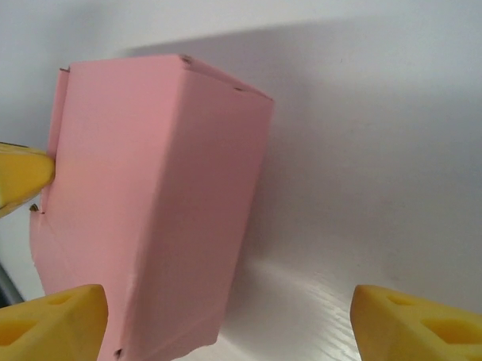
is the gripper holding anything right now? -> No, the yellow jaws are open and don't look clamped on anything.
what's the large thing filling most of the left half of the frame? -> It's a pink box with worn edges.
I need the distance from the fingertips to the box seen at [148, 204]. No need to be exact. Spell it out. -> four centimetres
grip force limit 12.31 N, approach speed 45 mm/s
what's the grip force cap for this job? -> Grip force is capped at 12.31 N.
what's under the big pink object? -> a pale grey surface
